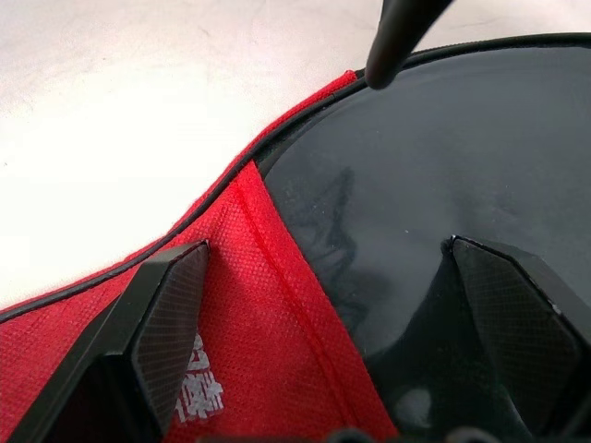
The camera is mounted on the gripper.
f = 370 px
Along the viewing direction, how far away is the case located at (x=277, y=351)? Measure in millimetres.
88 mm.
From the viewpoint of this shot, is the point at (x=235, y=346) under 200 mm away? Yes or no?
Yes.
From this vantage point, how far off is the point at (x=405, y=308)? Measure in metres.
0.096 m.
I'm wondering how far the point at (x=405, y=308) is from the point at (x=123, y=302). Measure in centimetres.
6.8 cm.
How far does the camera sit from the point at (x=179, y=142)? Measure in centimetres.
12.6 cm.
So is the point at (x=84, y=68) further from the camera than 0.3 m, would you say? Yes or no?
No.
